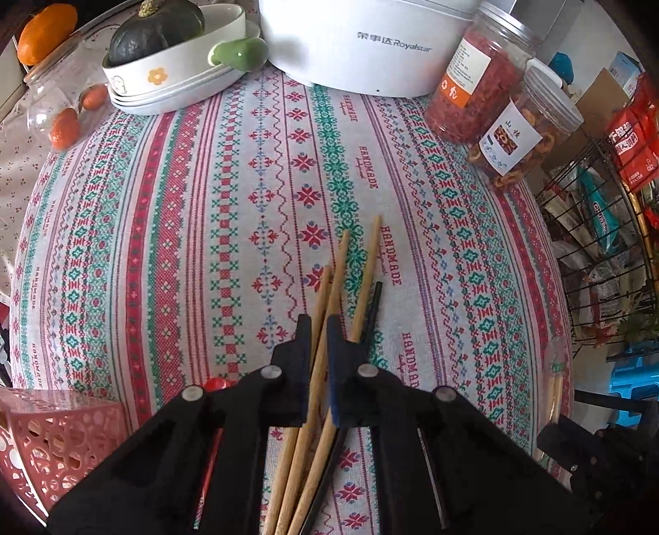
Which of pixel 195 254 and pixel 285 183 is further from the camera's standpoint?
pixel 285 183

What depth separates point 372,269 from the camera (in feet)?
0.494

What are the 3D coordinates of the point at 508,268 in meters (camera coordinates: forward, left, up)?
(0.163, -0.154, -0.008)

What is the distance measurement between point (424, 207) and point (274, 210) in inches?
4.21

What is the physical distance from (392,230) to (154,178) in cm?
18.2

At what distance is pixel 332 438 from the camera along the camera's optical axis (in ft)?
0.375

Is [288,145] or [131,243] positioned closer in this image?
[131,243]

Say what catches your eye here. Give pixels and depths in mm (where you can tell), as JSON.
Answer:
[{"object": "pink perforated utensil basket", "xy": [49, 440]}, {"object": "dark squash", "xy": [156, 33]}, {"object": "white Royalstar pot", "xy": [363, 37]}, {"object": "wooden chopstick", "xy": [337, 284], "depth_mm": 145}]

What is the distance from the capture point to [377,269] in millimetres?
154

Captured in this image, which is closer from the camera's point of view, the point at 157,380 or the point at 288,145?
the point at 157,380

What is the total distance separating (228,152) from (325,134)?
0.077 m

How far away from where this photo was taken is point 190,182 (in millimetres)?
162

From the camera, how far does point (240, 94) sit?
0.643ft

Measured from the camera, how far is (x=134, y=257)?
14.0 centimetres

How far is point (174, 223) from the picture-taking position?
0.151 meters

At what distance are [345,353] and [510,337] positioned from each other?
147 mm

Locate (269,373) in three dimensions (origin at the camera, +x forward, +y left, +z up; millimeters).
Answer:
(78, 16, -38)

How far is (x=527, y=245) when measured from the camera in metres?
0.173
